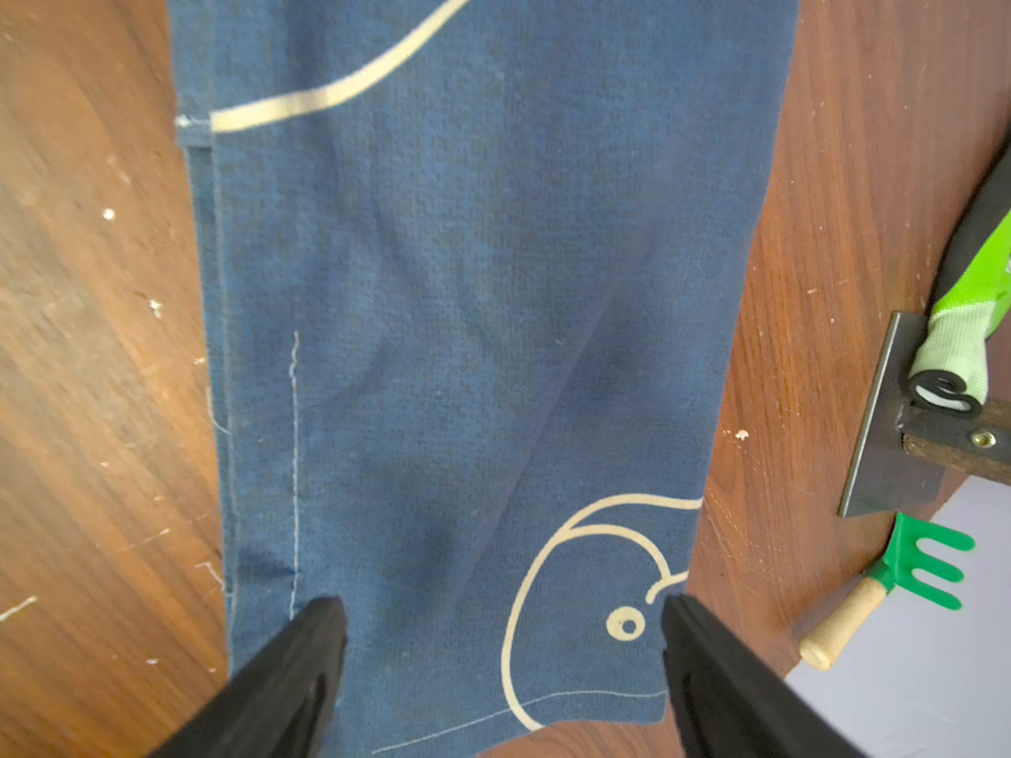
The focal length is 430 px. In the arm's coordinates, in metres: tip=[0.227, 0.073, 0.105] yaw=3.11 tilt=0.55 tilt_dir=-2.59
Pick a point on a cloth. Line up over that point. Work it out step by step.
Cloth: at (423, 293)
Spot straight below the gripper: (392, 478)
Error right in the picture: about 0.001 m
Error up in the picture: about 0.068 m
Picture right, in the arm's axes = (cos(yaw), sin(yaw)) = (cos(3.11), sin(3.11)) = (-1.000, 0.032)
Picture up, in the arm's axes = (-sin(yaw), cos(yaw)) = (-0.032, -1.000)
Move = error right * picture right + error up * picture up = 0.001 * (-1.000, 0.032) + 0.068 * (-0.032, -1.000) = (-0.003, -0.068) m
Goal = tip + move = (0.227, 0.073) + (-0.003, -0.068) = (0.224, 0.005) m
Length of the move = sqrt((-0.003)^2 + (-0.068)^2) = 0.068 m
Lined up before the move (within 0.02 m)? 0.068 >= 0.02, so no
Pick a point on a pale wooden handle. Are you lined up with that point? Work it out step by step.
Pale wooden handle: at (823, 643)
Spot straight below the gripper: (392, 478)
Error right in the picture: about 0.317 m
Error up in the picture: about -0.170 m
Picture right, in the arm's axes = (cos(yaw), sin(yaw)) = (cos(3.11), sin(3.11)) = (-1.000, 0.032)
Picture up, in the arm's axes = (-sin(yaw), cos(yaw)) = (-0.032, -1.000)
Move = error right * picture right + error up * picture up = 0.317 * (-1.000, 0.032) + (-0.170) * (-0.032, -1.000) = (-0.312, 0.180) m
Goal = tip + move = (0.227, 0.073) + (-0.312, 0.180) = (-0.085, 0.253) m
Length of the move = sqrt((-0.312)^2 + 0.180^2) = 0.360 m
Lined up (within 0.02 m)? 0.360 >= 0.02, so no
